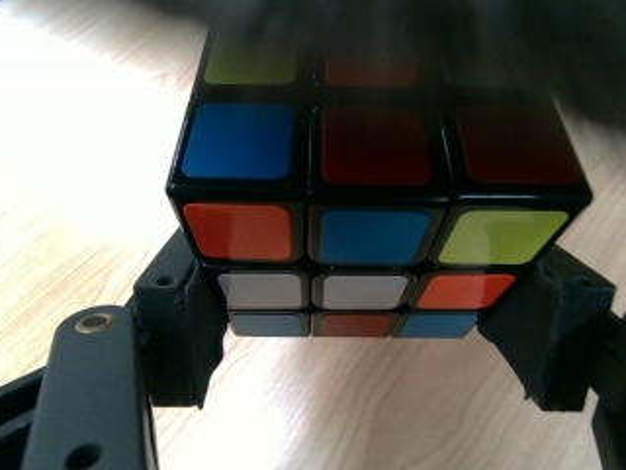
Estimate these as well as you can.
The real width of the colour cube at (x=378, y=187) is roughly 6 centimeters.
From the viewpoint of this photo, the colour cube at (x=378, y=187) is 6 centimeters away.
